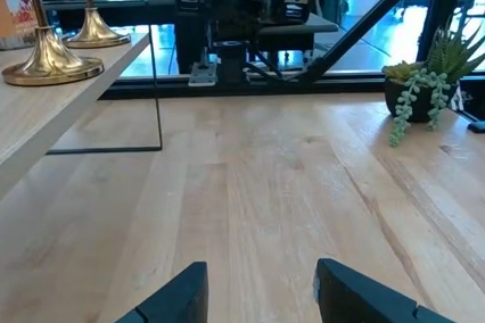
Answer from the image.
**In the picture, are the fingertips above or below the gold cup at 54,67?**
below

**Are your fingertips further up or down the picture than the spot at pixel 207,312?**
up

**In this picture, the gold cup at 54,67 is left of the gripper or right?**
left

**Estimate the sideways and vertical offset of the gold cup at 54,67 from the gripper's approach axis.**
left: 122 millimetres, up: 60 millimetres

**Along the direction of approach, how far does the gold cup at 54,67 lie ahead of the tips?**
158 millimetres

